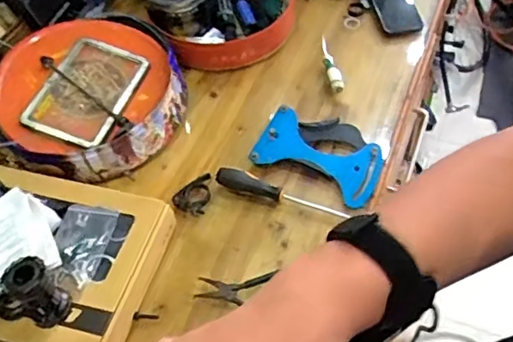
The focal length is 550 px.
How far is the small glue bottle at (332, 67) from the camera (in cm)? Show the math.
Opposite edges: (322, 37), (339, 92)
Real span ≈ 10.4 cm
Span in pixels = √((339 - 322)² + (92 - 37)²) = 58 px
Depth = focal length · real span / span in pixels = 550 · 10.4 / 58 = 98.6 cm
